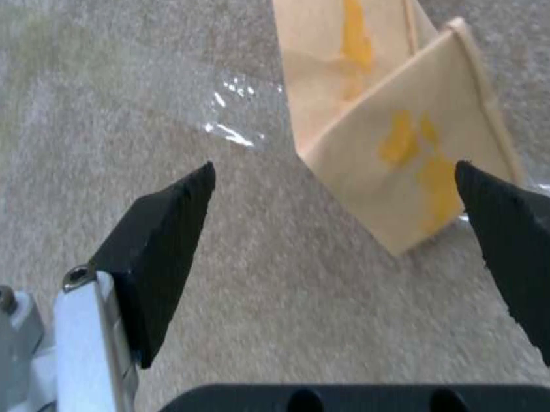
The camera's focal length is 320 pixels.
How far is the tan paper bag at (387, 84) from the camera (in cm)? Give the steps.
Actual size ≈ 8.6 cm
Opposite edges: (291, 122), (477, 49)
Size in the image = sqrt((477 - 291)^2 + (122 - 49)^2) = 200 px
Depth = focal length * actual size / size in the image = 320 * 8.6 / 200 = 13.8 cm
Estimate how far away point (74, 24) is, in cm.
32.5
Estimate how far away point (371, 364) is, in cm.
20.6
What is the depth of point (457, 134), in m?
0.143
